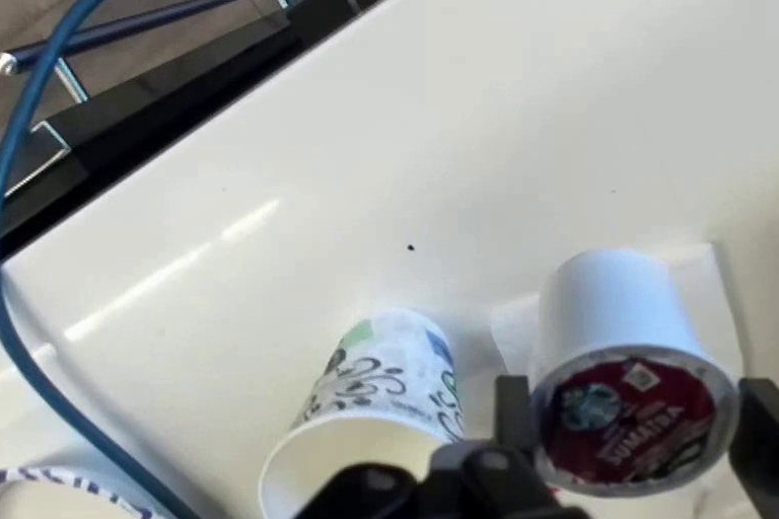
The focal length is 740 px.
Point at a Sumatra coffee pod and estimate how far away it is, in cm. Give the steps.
Pixel: (636, 396)
Endpoints: (531, 376), (722, 369)
Apparent span = sqrt((722 - 531)^2 + (376 - 369)^2) = 191 px
Real span: about 4.0 cm
Distance from the camera = focal length * real span / apparent span = 740 * 4.0 / 191 = 15.5 cm
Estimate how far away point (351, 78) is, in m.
0.33
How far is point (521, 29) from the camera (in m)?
0.33
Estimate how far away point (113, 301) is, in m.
0.38
